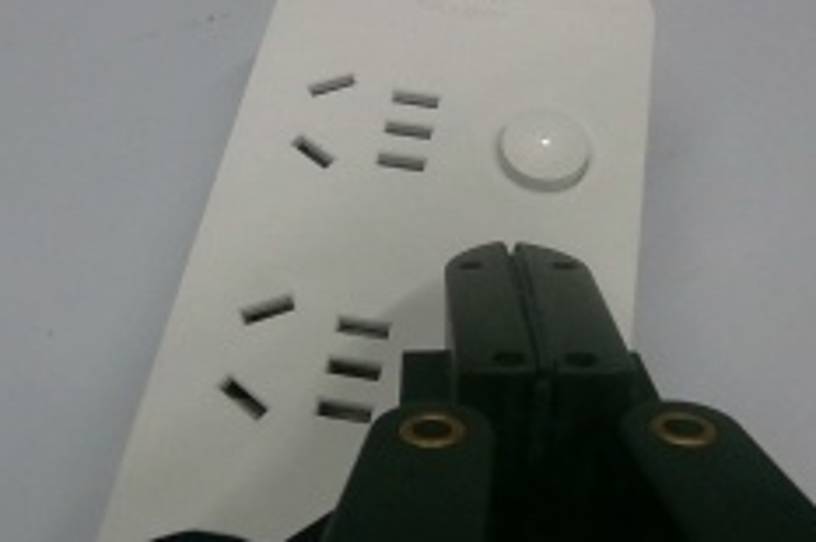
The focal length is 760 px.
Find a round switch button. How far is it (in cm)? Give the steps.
Position in the image: (544, 141)
Edges: (499, 150), (590, 150)
Apparent size = 590 - 499 = 91 px
Real size ≈ 1.5 cm
Depth = focal length × real size / apparent size = 760 × 1.5 / 91 = 12.5 cm
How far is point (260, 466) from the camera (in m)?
0.104
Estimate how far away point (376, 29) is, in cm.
13.4
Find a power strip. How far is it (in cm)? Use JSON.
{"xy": [446, 113], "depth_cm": 12.7}
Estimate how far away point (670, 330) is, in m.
0.146
